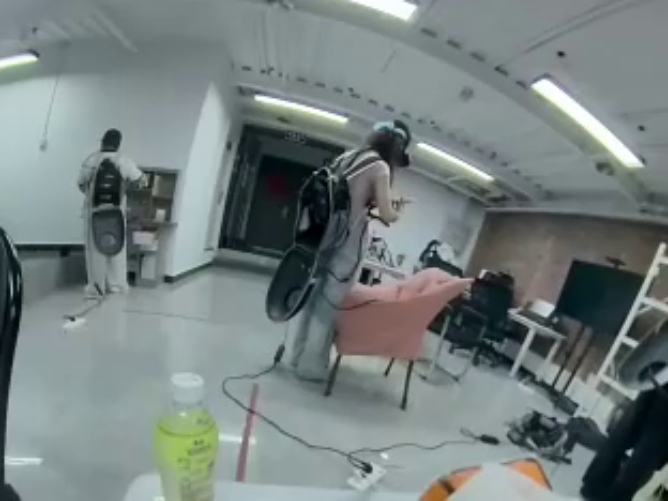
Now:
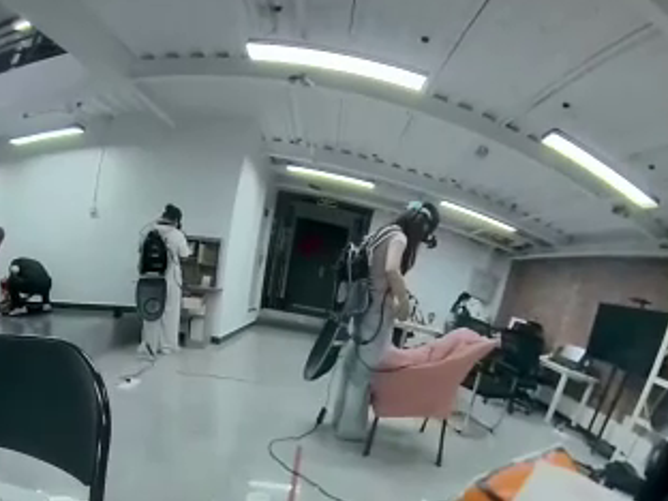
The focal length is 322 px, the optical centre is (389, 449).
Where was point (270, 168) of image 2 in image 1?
[237, 98]
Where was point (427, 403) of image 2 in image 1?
[393, 342]
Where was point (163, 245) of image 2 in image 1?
[118, 174]
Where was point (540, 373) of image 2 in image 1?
[508, 327]
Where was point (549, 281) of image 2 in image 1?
[523, 235]
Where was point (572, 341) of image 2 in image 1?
[542, 297]
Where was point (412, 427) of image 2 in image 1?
[376, 369]
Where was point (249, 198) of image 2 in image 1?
[211, 129]
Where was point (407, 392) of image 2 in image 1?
[373, 330]
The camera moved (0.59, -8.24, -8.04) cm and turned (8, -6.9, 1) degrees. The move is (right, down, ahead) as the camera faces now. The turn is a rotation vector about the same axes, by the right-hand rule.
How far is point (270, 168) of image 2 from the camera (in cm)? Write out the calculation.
Match in image 1: (237, 98)
Lens distortion: too large to triangulate
Depth ≈ 377.2 cm
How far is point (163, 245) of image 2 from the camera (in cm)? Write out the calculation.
Match in image 1: (118, 174)
Lens distortion: too large to triangulate
Depth ≈ 229.2 cm
